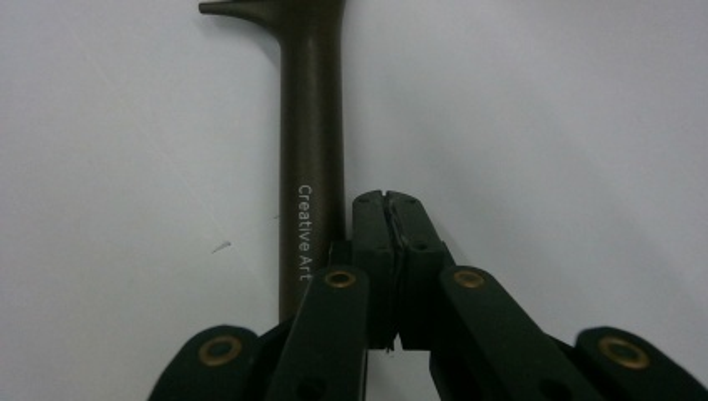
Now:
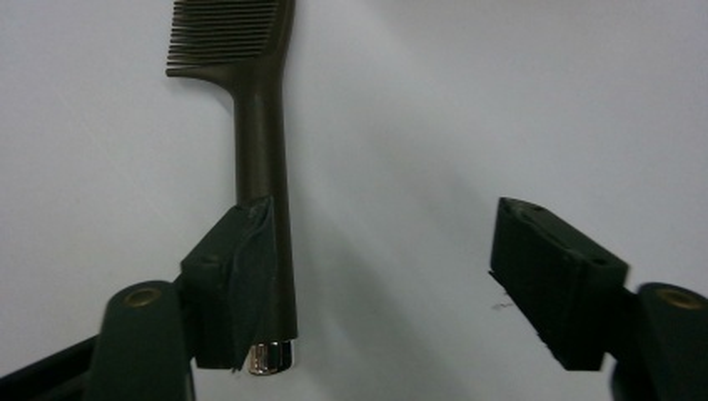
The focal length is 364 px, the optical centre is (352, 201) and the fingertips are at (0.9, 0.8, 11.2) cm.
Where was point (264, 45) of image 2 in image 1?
out of view
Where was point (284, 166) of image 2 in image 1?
[341, 131]
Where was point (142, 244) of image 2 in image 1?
[164, 219]
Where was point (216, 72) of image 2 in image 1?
[260, 10]
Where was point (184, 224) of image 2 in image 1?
[214, 198]
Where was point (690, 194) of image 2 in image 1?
out of view
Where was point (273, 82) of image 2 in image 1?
[331, 23]
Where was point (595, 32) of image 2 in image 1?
out of view
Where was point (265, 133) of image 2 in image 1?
[319, 87]
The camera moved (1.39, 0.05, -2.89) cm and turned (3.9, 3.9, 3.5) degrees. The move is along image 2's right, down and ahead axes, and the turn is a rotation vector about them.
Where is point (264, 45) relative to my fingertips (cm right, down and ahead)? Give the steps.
Same point in image 1: out of view, so can't triangulate
Depth ≈ 14.7 cm
Right of the camera = (x - centre x) × depth / focal length = (264 - 352) × 14.7 / 364 = -3.6 cm
Down from the camera = (y - centre y) × depth / focal length = (45 - 201) × 14.7 / 364 = -6.3 cm
Offset = (right, down, depth) - fingertips = (-3.6, -6.3, 14.7) - (0.9, 0.8, 11.2) = (-4.5, -7.1, 3.5) cm
Would the fingertips close on that exact spot? no
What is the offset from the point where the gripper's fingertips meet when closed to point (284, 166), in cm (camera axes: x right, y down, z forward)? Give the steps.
Same point in image 1: (341, 131)
Lens distortion: small
With the camera's turn undone = (341, 131) rotated by (-3.9, -3.9, -3.5) degrees = (313, 158)
Shift in x = 313 - 284 = 29 px
Pixels from centre = 313 - 352 = -39 px
Depth = (focal length × move right - pixels from centre × move ahead) / shift = (364 × 1.39 - (-39) × (-2.89)) / 29 = (505.96 - 112.71) / 29 = 393.25 / 29 = 13.6 cm
Right of the camera = (x - centre x) × depth / focal length = (284 - 352) × 13.6 / 364 = -2.5 cm
Down from the camera = (y - centre y) × depth / focal length = (166 - 201) × 13.6 / 364 = -1.3 cm
Offset = (right, down, depth) - fingertips = (-2.5, -1.3, 13.6) - (0.9, 0.8, 11.2) = (-3.4, -2.1, 2.4) cm
Would the fingertips close on that exact spot? no
